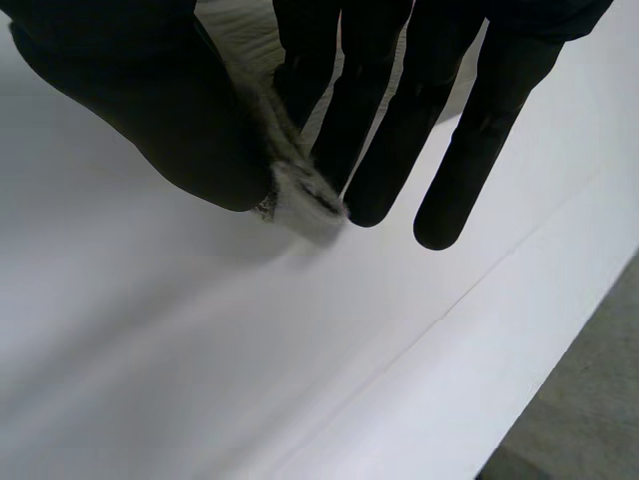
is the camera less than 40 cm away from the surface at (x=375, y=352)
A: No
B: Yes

B

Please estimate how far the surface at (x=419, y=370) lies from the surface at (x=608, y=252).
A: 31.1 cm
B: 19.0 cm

A

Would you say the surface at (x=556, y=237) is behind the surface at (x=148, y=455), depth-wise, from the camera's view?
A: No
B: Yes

B

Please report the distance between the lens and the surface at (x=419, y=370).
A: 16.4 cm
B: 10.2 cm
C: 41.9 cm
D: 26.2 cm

D

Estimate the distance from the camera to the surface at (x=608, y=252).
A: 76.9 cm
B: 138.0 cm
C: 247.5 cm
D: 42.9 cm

D

